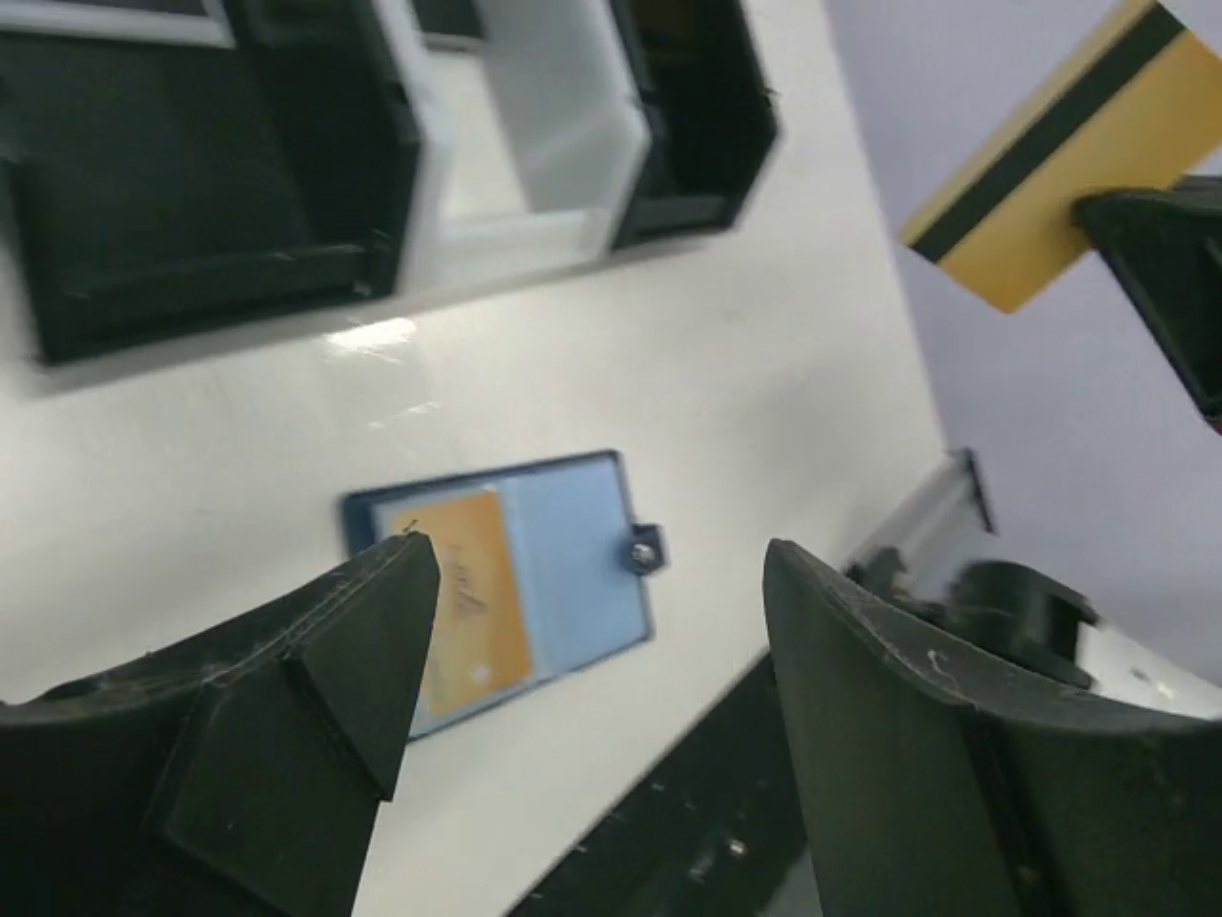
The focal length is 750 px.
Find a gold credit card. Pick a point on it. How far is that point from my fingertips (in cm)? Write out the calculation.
Where the fingertips would meet: pixel (596, 547), depth ≈ 15.0 cm
Gold credit card: pixel (482, 644), depth ≈ 32.4 cm
Ahead = object depth - fingertip depth = 32.4 - 15.0 = 17.4 cm
Right of the fingertips ≈ -5.5 cm
Down from the fingertips ≈ 6.1 cm
Straight-line distance = √(ahead² + right² + down²) = √(17.4² + (-5.5)² + 6.1²) = 19.2 cm
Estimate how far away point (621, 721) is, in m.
0.384
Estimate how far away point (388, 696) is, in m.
0.120
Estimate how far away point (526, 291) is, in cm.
37.1
